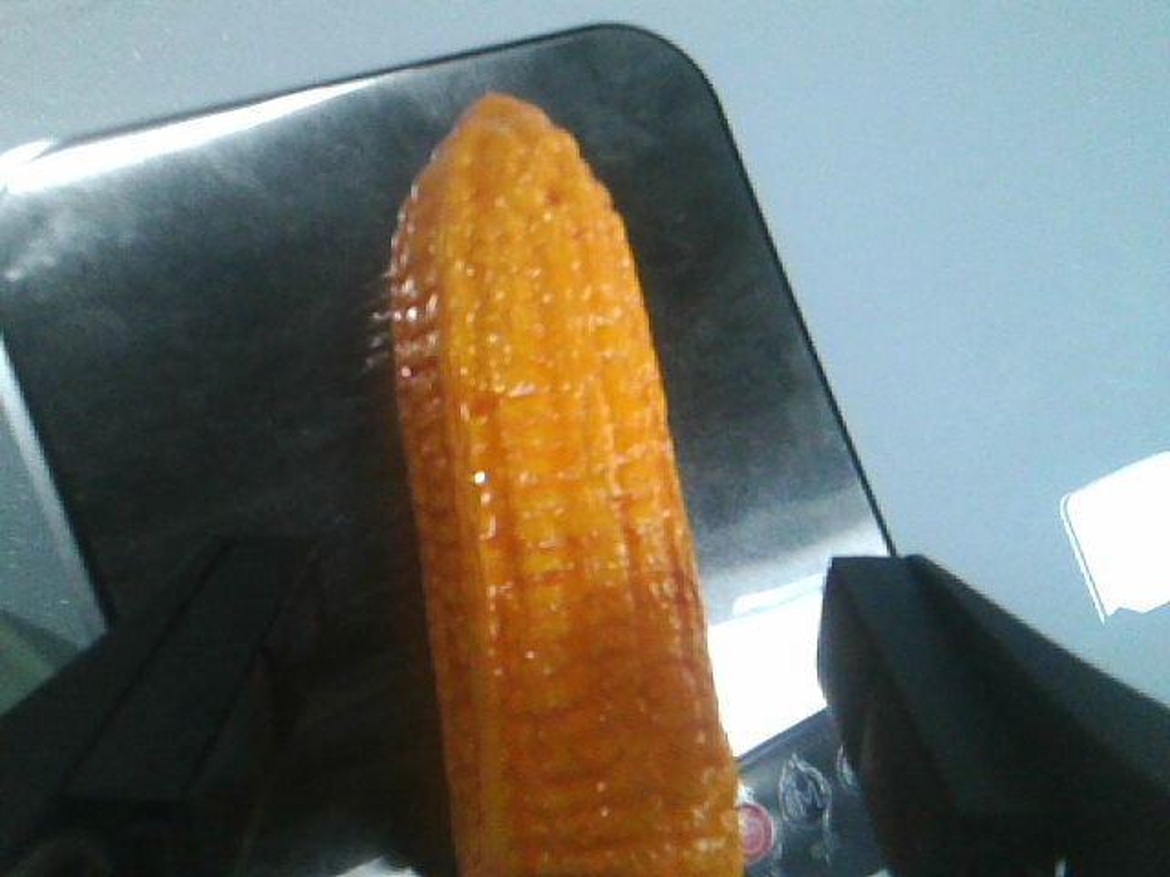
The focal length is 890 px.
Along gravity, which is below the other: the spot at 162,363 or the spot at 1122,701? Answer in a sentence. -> It's the spot at 162,363.
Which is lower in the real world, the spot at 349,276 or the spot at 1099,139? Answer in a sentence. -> It's the spot at 1099,139.
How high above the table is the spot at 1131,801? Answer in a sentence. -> It's 141 mm up.
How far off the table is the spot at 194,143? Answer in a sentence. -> It's 38 mm up.
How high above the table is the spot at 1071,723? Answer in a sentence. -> It's 136 mm up.
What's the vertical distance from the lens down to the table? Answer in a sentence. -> It's 197 mm up.
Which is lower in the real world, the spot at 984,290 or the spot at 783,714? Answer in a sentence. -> The spot at 984,290 is lower.
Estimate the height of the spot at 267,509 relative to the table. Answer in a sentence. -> Its height is 37 mm.
